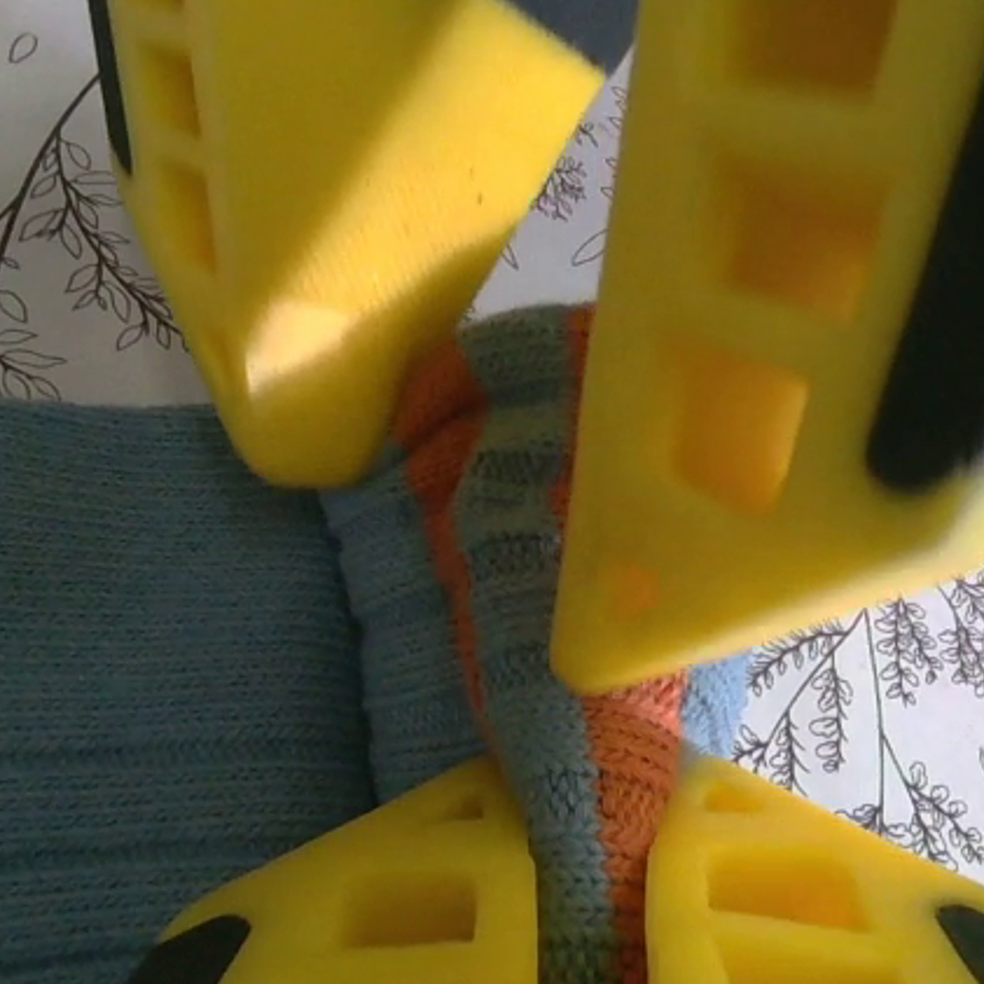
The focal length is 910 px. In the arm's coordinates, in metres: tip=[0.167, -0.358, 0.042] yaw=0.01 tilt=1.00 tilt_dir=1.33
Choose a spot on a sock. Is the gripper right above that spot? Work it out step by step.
Sock: pixel (89, 711)
Going straight down, the gripper lands at: (591, 811)
Offset right in the image ≈ -0.051 m
Offset up in the image ≈ 0.010 m
Image right, in the arm's axes = (cos(yaw), sin(yaw)) = (cos(0.01), sin(0.01)) = (1.000, 0.010)
Image up, in the arm's axes = (-sin(yaw), cos(yaw)) = (-0.010, 1.000)
Move = offset right × image right + offset up × image up = -0.051 × (1.000, 0.010) + 0.010 × (-0.010, 1.000) = (-0.051, 0.009) m
Target = tip + move = (0.167, -0.358) + (-0.051, 0.009) = (0.116, -0.349) m
Length of the move = √((-0.051)² + 0.009²) = 0.052 m
Lined up (within 0.02 m)? 0.052 ≥ 0.02, so no
